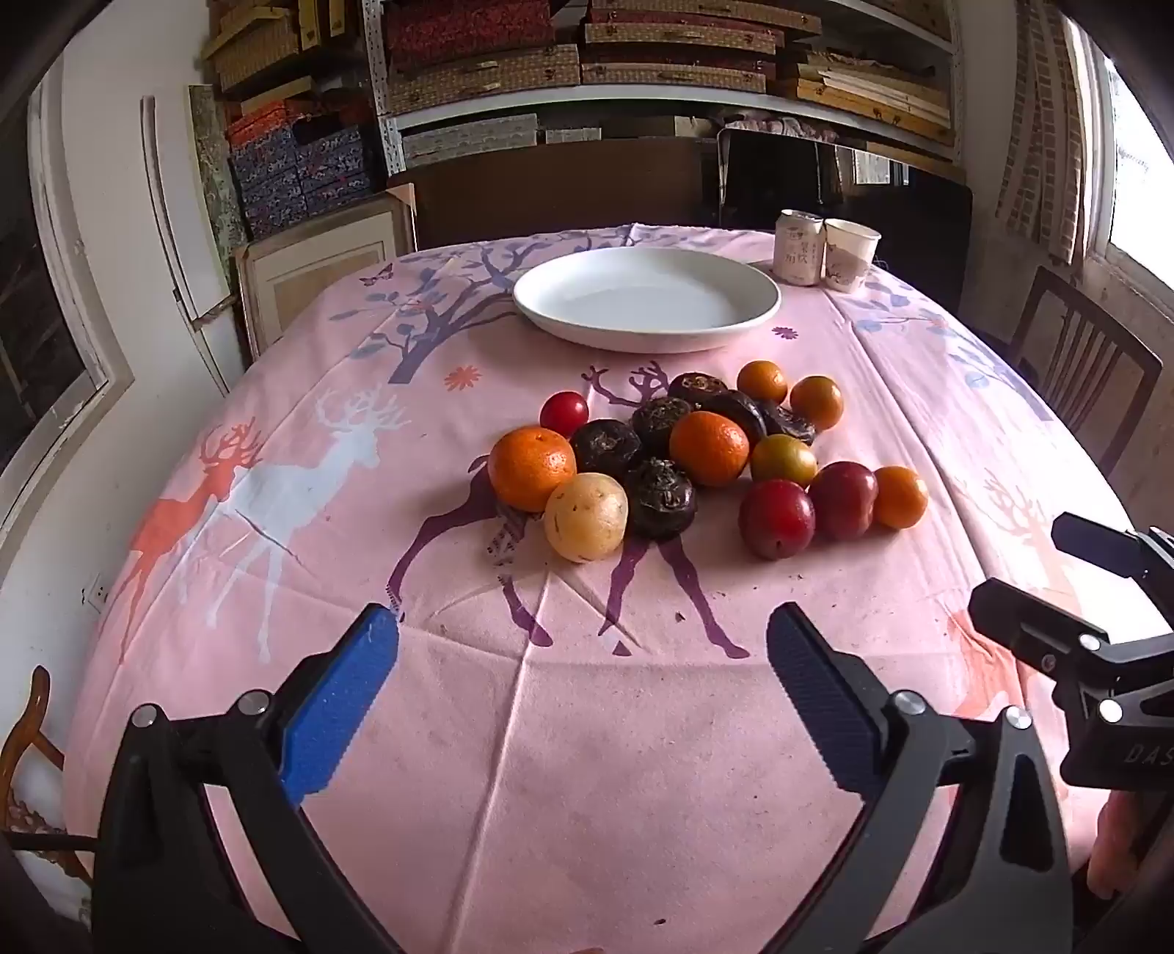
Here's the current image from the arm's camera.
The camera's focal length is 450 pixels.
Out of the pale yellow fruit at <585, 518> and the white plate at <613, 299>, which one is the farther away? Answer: The white plate, it's more distant.
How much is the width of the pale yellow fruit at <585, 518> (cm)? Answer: 3.8 centimetres, roughly.
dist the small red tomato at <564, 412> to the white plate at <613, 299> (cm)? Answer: Straight line: 22.2 centimetres.
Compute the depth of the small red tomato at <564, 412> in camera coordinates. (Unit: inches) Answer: 10.8 inches, roughly.
